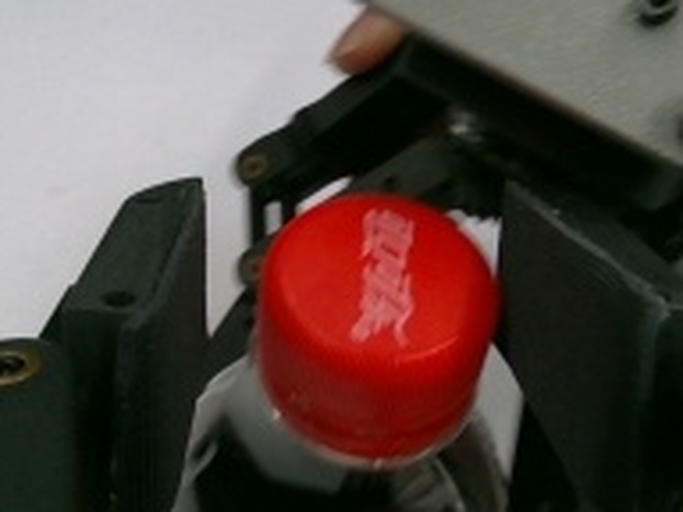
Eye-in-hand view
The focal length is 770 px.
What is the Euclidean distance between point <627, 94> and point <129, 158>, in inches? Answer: Looks like 11.7 inches.
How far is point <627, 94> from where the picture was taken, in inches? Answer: Roughly 4.5 inches.
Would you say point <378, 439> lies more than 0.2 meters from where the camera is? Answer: No.
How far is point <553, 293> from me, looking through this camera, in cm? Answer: Around 9.8 centimeters.
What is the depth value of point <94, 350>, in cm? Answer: I'd say 7.9 centimeters.
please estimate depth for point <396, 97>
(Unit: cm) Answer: That's 16.7 centimeters.
